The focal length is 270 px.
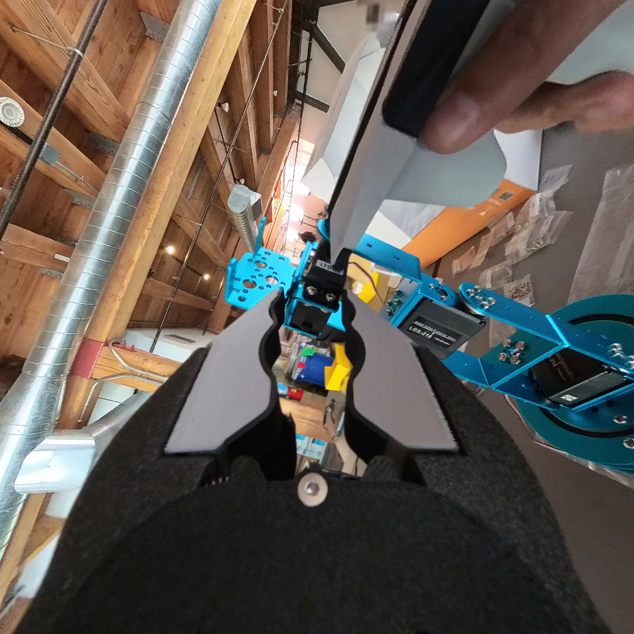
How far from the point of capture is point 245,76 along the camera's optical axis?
429.3 cm

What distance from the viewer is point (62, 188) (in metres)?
2.255

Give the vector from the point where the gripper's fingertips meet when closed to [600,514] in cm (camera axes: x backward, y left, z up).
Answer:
(-6.5, -23.2, -17.6)

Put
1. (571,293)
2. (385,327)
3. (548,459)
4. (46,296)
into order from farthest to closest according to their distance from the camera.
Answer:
(46,296), (571,293), (548,459), (385,327)

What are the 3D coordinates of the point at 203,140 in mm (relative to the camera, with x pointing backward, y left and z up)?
(-4018, 1718, 2666)

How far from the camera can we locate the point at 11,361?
2265 millimetres

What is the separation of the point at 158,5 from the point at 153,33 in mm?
291

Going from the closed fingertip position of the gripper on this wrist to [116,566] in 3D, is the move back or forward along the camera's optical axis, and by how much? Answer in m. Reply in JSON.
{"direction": "back", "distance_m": 0.111}

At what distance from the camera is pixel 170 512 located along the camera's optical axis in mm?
48

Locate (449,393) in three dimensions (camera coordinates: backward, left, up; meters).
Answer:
(-0.076, -0.038, -0.022)

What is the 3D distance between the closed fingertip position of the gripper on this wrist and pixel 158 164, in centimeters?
314.6

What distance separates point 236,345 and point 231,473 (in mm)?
43

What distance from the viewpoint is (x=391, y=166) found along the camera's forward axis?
0.097 meters

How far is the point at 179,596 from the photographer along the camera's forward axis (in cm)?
3.9

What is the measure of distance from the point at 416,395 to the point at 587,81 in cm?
13.7

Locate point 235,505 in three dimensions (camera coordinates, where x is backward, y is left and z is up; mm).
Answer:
(-49, 15, -35)

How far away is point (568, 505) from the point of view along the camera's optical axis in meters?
0.239

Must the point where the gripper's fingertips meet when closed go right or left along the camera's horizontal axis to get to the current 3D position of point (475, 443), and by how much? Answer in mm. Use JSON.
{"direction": "right", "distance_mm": 38}

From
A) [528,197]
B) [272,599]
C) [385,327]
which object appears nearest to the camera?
[272,599]

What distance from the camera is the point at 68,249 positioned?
2.170 metres

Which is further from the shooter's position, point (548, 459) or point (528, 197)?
point (528, 197)

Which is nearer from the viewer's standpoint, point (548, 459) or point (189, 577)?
point (189, 577)

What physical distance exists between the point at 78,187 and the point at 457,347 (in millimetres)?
2960

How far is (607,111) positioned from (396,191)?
3.25 inches

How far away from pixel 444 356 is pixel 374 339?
0.099 meters

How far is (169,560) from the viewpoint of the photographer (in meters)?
0.043

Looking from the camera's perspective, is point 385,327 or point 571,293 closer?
point 385,327
